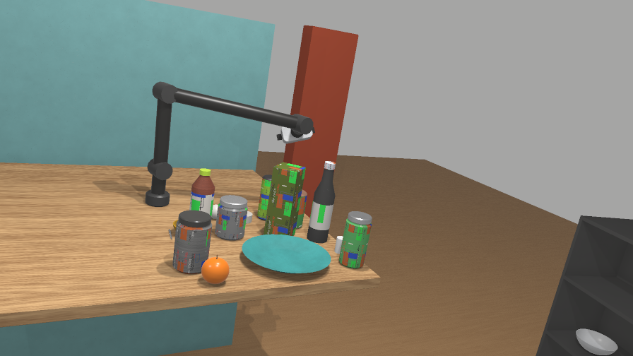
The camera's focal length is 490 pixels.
[request] Checking: how far is the box seen at (284, 199) from my camera right now? (Unit: meters) Number only.
[reply] 1.33
[request] How far is the jar seen at (355, 239) located from the plate seen at (286, 253)? (Unit: meters) Number only.
[reply] 0.19
[request] Work out how far the point at (576, 277) is from the camera's viewpoint. (Unit: meters) Number only.
[reply] 2.19
